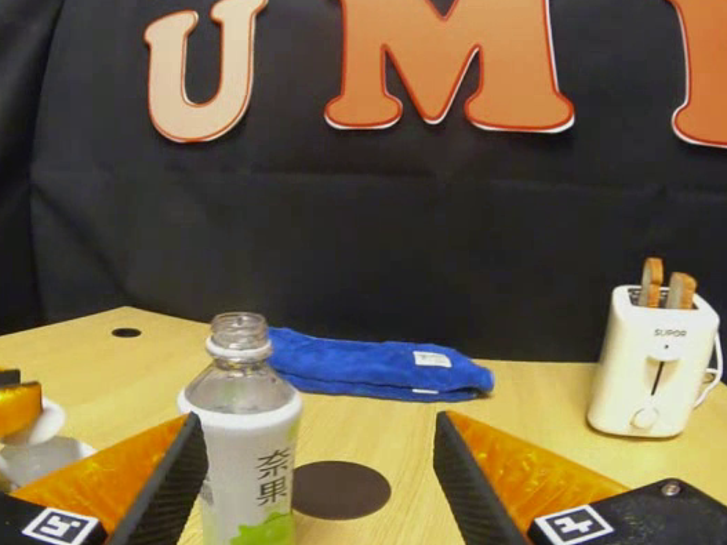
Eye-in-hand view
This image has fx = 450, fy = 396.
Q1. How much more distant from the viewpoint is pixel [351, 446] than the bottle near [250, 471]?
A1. Roughly 244 mm

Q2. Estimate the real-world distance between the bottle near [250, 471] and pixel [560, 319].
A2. Roughly 491 mm

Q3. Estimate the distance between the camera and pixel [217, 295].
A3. Roughly 725 mm

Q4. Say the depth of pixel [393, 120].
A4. Roughly 575 mm

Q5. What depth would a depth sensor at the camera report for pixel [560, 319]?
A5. Roughly 556 mm

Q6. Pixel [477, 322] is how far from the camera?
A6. Roughly 593 mm

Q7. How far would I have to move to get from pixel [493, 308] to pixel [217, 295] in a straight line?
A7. Roughly 449 mm

